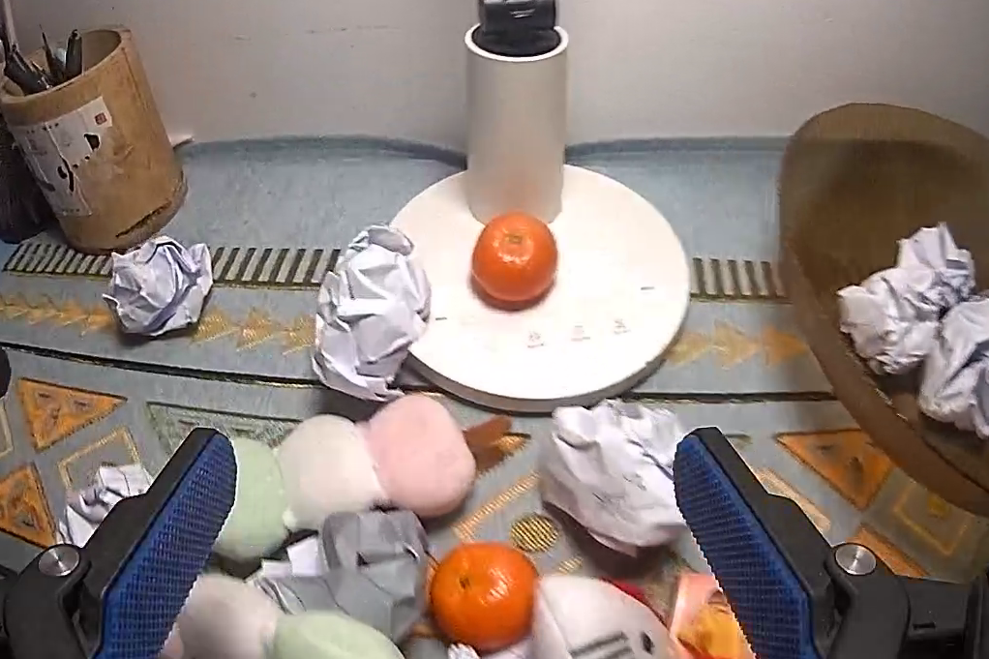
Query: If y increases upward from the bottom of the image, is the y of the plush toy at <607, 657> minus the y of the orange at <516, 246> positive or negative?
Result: Negative.
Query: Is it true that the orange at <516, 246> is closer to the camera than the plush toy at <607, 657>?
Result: No.
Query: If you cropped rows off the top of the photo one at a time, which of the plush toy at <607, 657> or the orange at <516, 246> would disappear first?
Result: The orange.
